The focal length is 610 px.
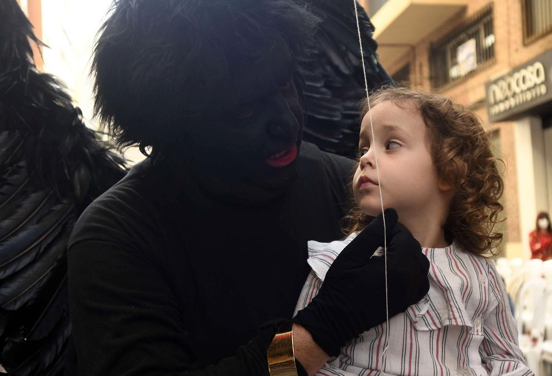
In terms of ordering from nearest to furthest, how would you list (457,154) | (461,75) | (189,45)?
(189,45) → (457,154) → (461,75)

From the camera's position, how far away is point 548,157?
26.2ft

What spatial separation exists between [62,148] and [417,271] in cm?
80

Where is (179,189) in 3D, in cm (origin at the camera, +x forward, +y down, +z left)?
(116, 0, 19)

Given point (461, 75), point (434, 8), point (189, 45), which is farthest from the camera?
point (461, 75)

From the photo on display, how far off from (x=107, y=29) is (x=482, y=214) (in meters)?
0.79

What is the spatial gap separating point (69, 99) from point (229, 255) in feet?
1.85

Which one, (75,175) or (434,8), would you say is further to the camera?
(434,8)

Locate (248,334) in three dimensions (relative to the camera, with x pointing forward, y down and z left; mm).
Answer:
(1112, 268, 50)

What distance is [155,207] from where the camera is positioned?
115 centimetres

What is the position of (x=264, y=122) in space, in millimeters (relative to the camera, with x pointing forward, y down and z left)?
(1042, -112, 19)

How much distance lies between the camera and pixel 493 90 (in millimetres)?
8624

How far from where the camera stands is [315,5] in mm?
1726

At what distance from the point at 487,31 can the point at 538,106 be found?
1469 millimetres

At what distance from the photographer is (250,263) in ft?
3.75

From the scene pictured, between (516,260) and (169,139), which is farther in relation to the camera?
(516,260)

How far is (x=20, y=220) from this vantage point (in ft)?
4.31

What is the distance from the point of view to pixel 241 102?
103 centimetres

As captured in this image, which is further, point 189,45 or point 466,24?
point 466,24

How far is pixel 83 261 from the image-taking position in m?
1.06

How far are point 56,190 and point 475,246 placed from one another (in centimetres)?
91

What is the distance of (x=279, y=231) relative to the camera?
1188 mm

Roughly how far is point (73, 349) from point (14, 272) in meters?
0.21
